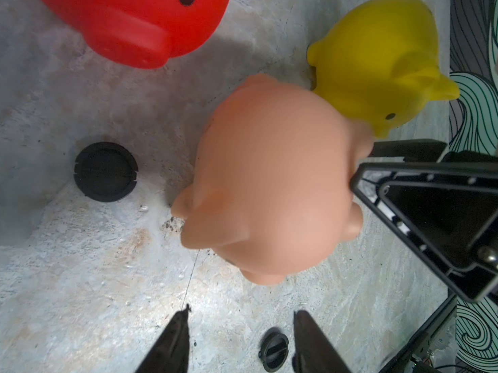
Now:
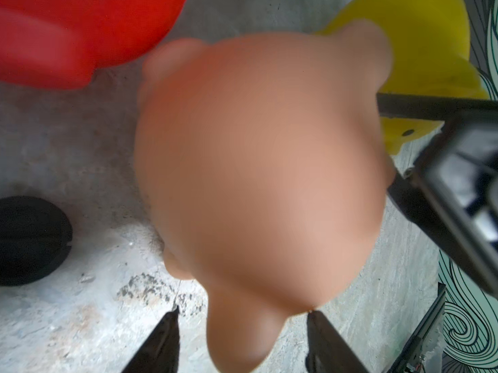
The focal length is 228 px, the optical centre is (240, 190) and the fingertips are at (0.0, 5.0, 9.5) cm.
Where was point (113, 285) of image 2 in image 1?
[160, 218]
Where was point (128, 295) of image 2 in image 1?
[169, 228]
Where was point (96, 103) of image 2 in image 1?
[155, 86]
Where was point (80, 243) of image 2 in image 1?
[140, 182]
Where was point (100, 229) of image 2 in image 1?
[154, 175]
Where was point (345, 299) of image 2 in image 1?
[347, 275]
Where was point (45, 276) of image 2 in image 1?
[118, 200]
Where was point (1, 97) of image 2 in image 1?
[101, 78]
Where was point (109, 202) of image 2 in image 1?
[160, 157]
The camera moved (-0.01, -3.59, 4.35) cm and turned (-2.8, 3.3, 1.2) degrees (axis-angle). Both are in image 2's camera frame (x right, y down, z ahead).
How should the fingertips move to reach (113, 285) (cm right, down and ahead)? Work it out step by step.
In image 1: (160, 218)
Lens distortion: small
Corrected for the turn = (160, 218) rotated by (2.8, -3.3, -1.2) degrees = (146, 209)
Disparity in y = 209 - 285 = -76 px
Pixels from centre = 209 - 190 = 19 px
Depth = (focal length * move down - pixels from centre * move ahead) / disparity = (228 * (-3.59) - 19 * 4.35) / (-76) = (-818.52 - 82.65) / (-76) = -901.17 / (-76) = 11.9 cm
Right of the camera ≈ -6.6 cm
Down from the camera ≈ 4.7 cm
Offset = (right, down, depth) - fingertips = (-6.6, 4.7, 11.9) - (0.0, 5.0, 9.5) = (-6.6, -0.3, 2.4) cm
Is that point where the fingertips would close? no
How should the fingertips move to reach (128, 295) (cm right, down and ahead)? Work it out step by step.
In image 1: (169, 228)
Lens distortion: small
Corrected for the turn = (169, 228) rotated by (2.8, -3.3, -1.2) degrees = (156, 219)
Disparity in y = 219 - 295 = -76 px
Pixels from centre = 219 - 190 = 29 px
Depth = (focal length * move down - pixels from centre * move ahead) / disparity = (228 * (-3.59) - 29 * 4.35) / (-76) = (-818.52 - 126.15) / (-76) = -944.67 / (-76) = 12.4 cm
Right of the camera ≈ -6.1 cm
Down from the camera ≈ 5.4 cm
Offset = (right, down, depth) - fingertips = (-6.1, 5.4, 12.4) - (0.0, 5.0, 9.5) = (-6.1, 0.4, 2.9) cm
Is that point where the fingertips would close? no
